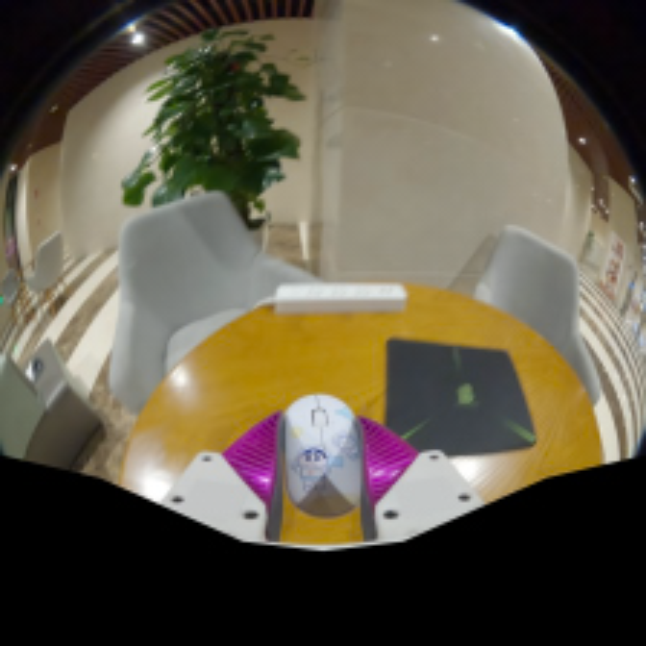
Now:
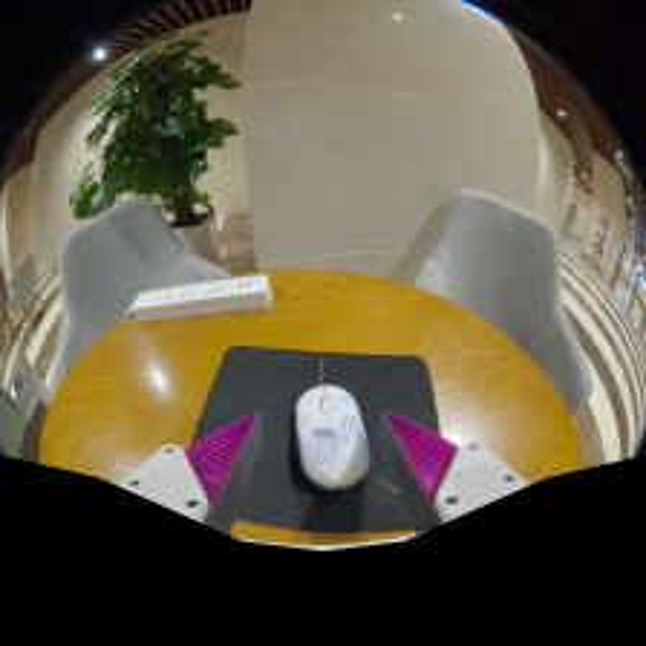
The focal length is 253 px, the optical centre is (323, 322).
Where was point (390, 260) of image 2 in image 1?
[444, 282]
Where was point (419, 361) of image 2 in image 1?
[505, 354]
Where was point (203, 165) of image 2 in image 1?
[276, 173]
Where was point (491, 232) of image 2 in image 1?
[528, 264]
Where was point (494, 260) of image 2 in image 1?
[528, 288]
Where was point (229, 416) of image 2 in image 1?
[405, 386]
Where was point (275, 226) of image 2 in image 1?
[357, 242]
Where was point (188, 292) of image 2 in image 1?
[336, 291]
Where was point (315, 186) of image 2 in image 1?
[395, 211]
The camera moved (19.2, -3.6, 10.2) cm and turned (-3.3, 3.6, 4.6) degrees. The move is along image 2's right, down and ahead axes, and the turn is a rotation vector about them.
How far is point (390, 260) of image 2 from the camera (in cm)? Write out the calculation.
Match in image 1: (444, 282)
Lens distortion: too large to triangulate
Estimated depth ~ 95.2 cm
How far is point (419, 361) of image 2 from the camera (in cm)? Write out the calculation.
Match in image 1: (505, 354)
Lens distortion: too large to triangulate
Estimated depth ~ 28.6 cm
